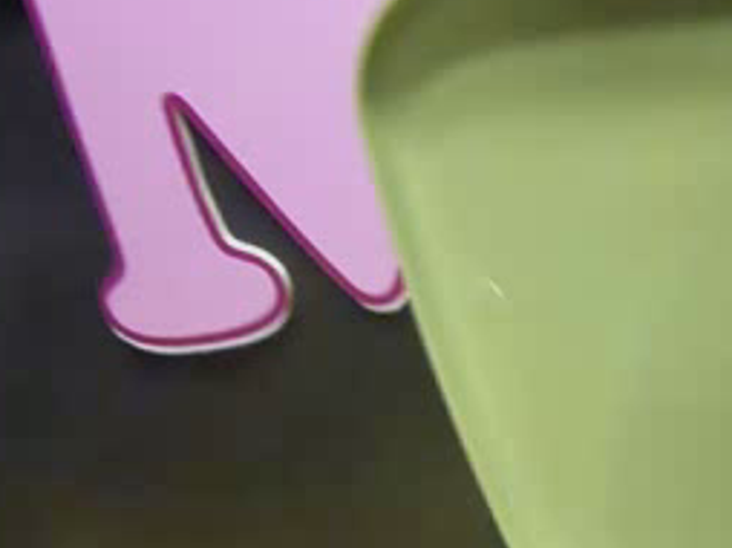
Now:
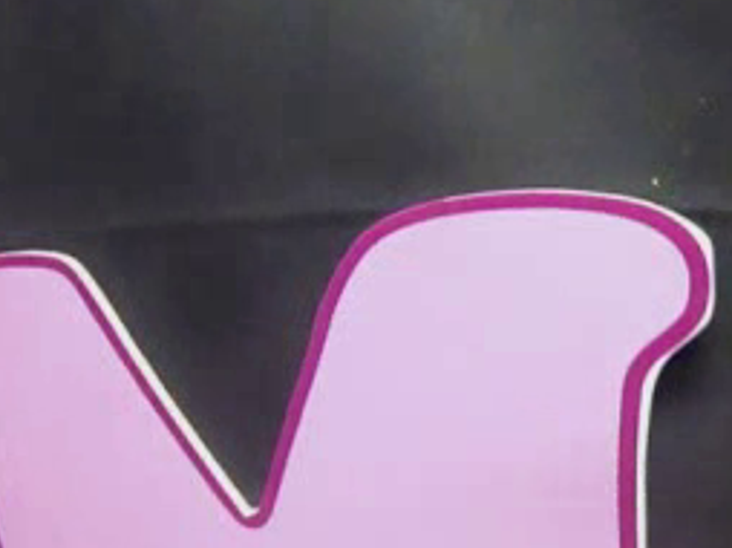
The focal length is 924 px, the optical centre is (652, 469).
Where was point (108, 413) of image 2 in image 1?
out of view
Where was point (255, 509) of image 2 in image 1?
out of view
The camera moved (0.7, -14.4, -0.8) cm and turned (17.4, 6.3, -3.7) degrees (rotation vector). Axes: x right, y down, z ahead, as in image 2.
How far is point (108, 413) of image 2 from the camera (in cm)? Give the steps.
In image 1: out of view, so can't triangulate
Depth by eye ≈ 30.8 cm
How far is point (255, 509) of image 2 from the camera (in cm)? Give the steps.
In image 1: out of view, so can't triangulate
Depth by eye ≈ 31.7 cm
